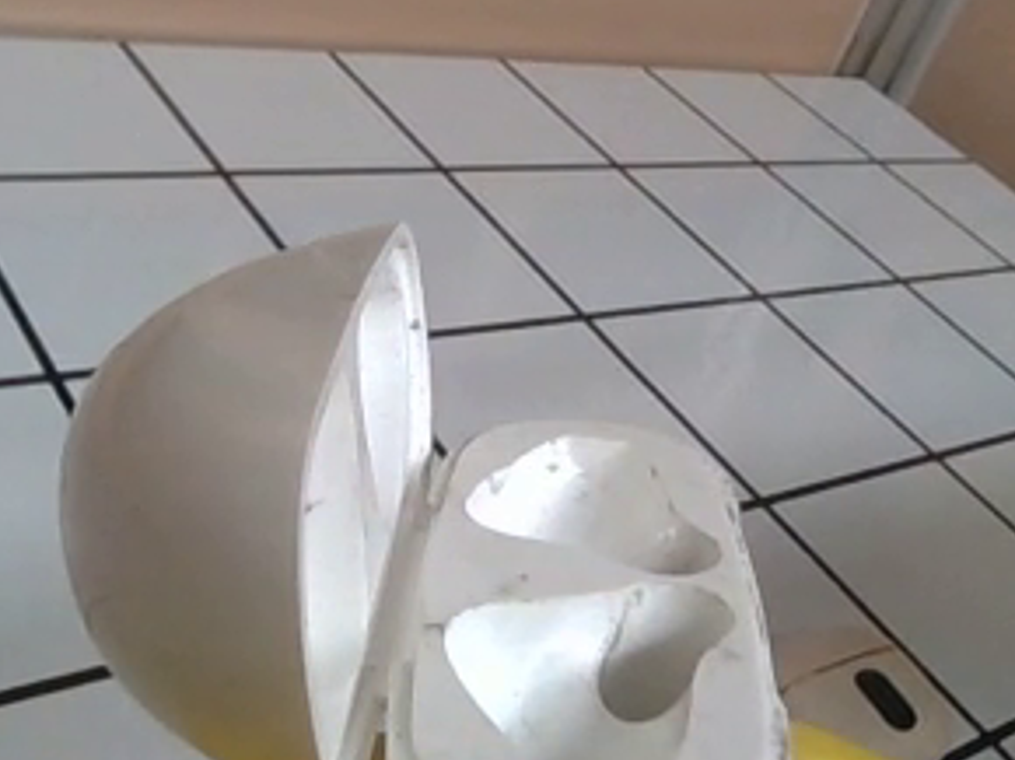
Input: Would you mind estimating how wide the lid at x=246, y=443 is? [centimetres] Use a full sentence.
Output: The width of the lid at x=246, y=443 is 2.0 cm.
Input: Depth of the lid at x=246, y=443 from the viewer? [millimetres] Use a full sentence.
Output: The z-distance from the camera to the lid at x=246, y=443 is 66 mm.
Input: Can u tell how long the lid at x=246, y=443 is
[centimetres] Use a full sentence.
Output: The estimate for the length of the lid at x=246, y=443 is 2.8 cm.
